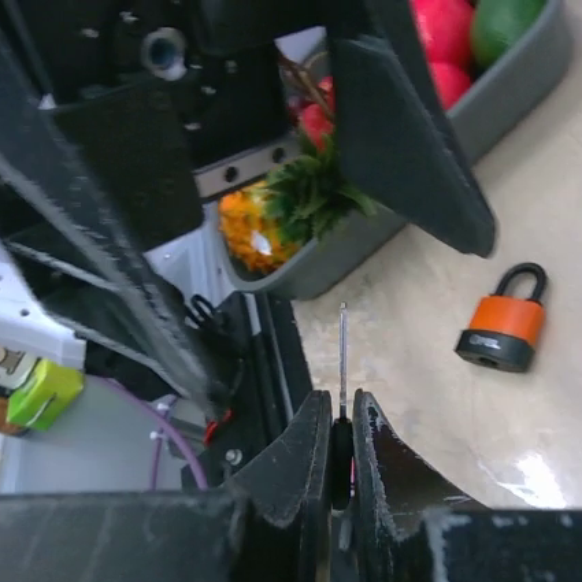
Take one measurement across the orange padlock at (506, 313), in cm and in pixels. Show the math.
Physical size ≈ 3.9 cm
Edges: (479, 304), (541, 325)
Size in the image = √((541 − 479)² + (325 − 304)²) = 65 px
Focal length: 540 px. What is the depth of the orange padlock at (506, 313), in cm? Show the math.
Distance from the camera = focal length × physical size ÷ size in the image = 540 × 3.9 ÷ 65 = 32.4 cm
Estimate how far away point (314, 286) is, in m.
0.465
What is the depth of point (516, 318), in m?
0.319
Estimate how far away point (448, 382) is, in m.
0.359
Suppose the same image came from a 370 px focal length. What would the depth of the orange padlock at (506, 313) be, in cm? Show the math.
Distance from the camera = focal length × physical size ÷ size in the image = 370 × 3.9 ÷ 65 = 22.2 cm
